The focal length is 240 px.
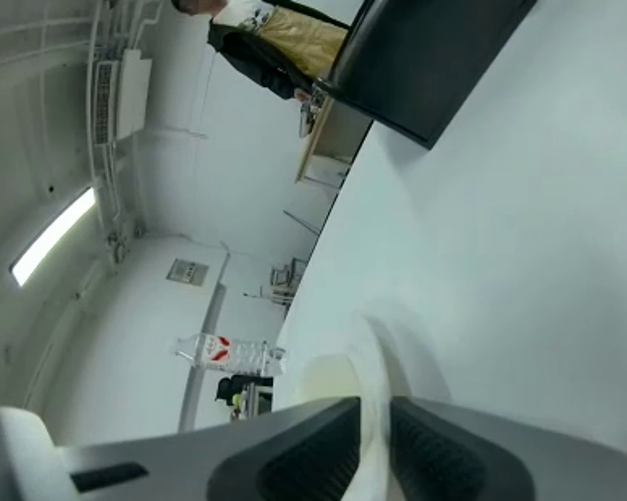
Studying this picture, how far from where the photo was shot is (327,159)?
2824 mm

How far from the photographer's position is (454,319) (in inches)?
3.39

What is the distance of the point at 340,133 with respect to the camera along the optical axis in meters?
2.696

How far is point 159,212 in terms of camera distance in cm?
331.1

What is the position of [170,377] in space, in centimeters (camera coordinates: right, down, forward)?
(-155.8, 127.0, 229.3)

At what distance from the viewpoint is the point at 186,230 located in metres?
3.500

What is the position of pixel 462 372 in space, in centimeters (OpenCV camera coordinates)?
(5.5, 4.6, 7.4)

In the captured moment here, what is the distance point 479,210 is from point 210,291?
3.384 m

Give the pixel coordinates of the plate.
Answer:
(366, 498)

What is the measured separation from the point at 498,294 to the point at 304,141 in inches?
118.43

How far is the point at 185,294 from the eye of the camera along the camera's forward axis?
297.4cm

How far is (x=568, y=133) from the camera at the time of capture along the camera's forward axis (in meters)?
0.051

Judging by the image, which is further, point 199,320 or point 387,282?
point 199,320

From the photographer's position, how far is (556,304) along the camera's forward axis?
4.7 centimetres

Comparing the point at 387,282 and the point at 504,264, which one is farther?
the point at 387,282

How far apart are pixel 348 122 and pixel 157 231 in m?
3.013

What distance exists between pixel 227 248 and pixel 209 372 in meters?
1.814

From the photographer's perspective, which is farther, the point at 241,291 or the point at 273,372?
the point at 241,291
